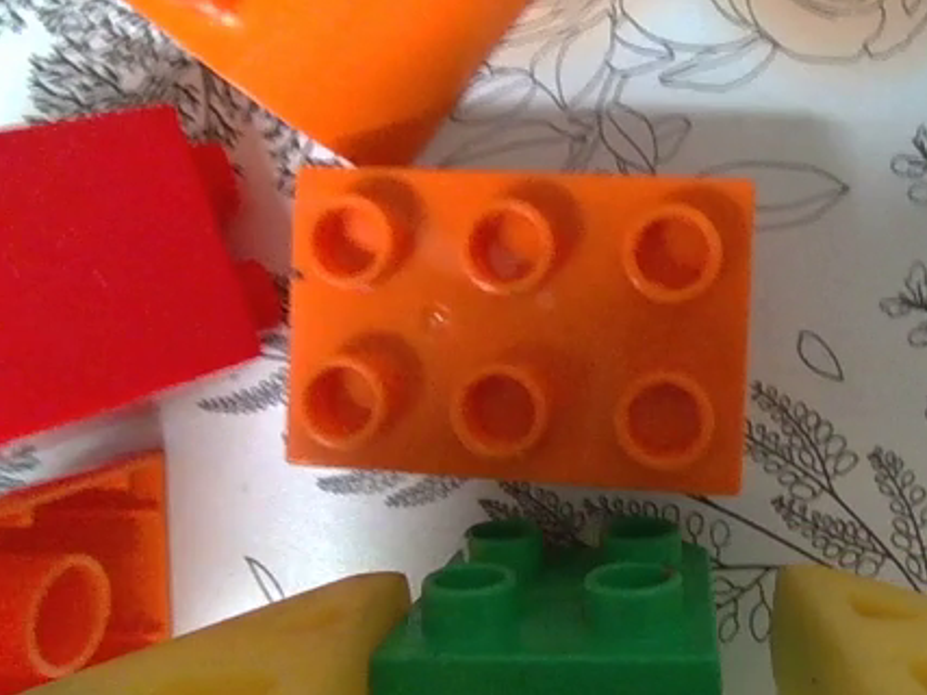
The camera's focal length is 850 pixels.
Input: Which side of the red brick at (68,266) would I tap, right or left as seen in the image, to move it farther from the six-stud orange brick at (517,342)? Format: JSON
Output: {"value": "right"}
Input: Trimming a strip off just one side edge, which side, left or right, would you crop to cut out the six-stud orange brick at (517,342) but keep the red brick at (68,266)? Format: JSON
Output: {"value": "right"}
